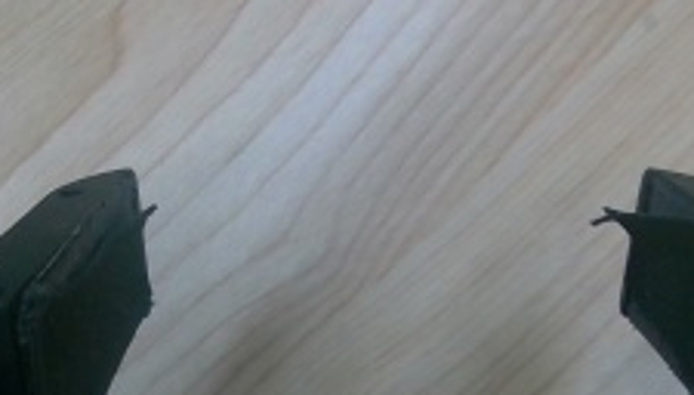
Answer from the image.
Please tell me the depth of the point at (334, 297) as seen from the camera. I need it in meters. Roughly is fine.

approximately 0.12 m

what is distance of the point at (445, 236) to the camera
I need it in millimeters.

approximately 125 mm

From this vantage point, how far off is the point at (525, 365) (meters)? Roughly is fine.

approximately 0.12 m

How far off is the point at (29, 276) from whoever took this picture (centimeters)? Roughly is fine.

approximately 7 cm

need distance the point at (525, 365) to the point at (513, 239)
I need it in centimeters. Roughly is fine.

approximately 2 cm

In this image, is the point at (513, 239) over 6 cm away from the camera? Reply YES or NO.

YES

